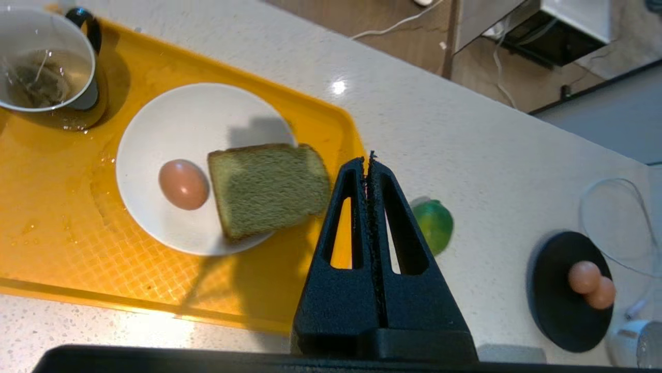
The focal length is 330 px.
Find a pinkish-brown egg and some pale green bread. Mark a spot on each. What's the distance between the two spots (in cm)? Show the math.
Pinkish-brown egg: pixel (601, 298), depth: about 55.4 cm
Pale green bread: pixel (270, 177), depth: about 38.8 cm
Gap across the image: about 55.8 cm
Depth gap = 55.4 - 38.8 = 16.6 cm
Straight-line distance = sqrt(gap across the image^2 + depth gap^2) = sqrt(55.8^2 + 16.6^2) = 58.2 cm
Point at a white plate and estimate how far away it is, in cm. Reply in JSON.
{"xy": [208, 117], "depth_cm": 39.5}
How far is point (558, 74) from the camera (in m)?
2.007
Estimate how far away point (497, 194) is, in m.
0.558
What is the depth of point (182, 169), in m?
0.347
